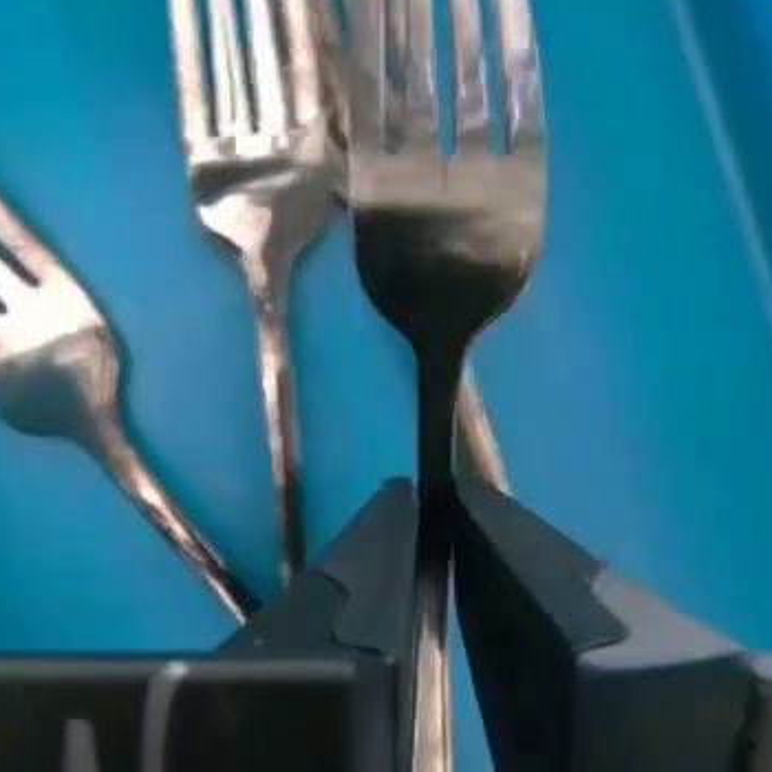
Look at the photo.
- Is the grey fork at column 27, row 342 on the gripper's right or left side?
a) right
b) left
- b
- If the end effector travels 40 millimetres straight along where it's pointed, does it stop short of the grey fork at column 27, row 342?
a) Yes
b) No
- b
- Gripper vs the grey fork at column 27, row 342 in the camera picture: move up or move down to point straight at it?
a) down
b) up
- b
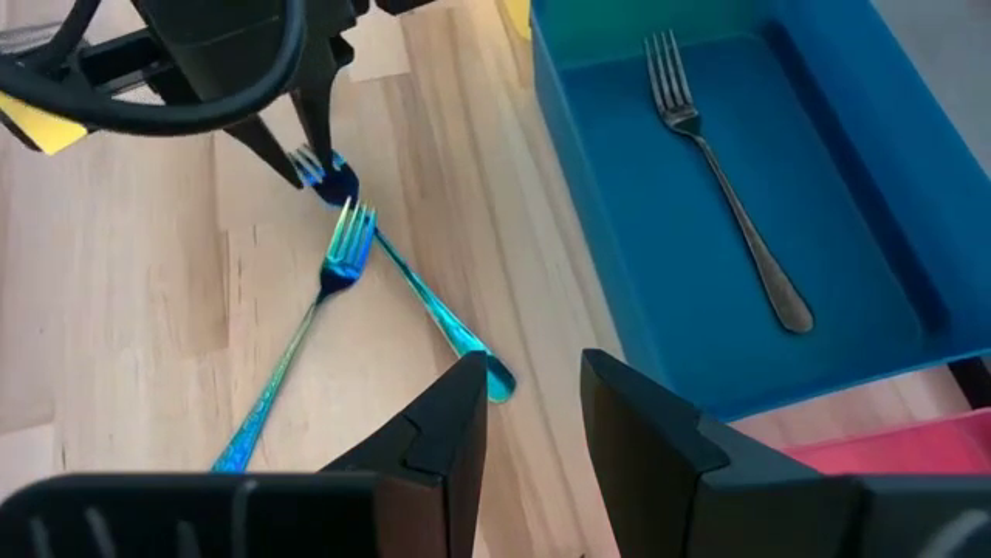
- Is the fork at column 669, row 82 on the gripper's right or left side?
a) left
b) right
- b
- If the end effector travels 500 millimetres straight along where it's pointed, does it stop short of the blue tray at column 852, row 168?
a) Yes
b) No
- b
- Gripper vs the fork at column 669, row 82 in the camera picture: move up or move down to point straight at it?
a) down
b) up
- b
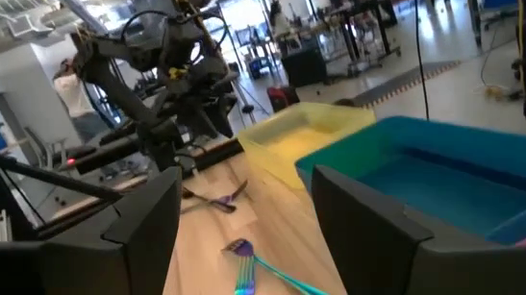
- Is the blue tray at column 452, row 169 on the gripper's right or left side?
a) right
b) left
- a
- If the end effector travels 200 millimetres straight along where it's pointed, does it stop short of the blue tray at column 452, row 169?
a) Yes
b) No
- a
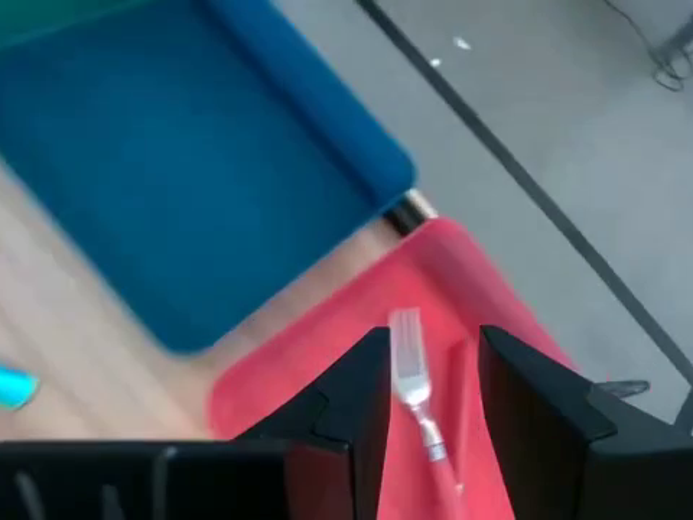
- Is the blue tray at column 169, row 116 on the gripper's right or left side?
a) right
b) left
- b
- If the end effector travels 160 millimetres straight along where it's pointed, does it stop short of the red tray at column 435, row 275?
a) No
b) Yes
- b
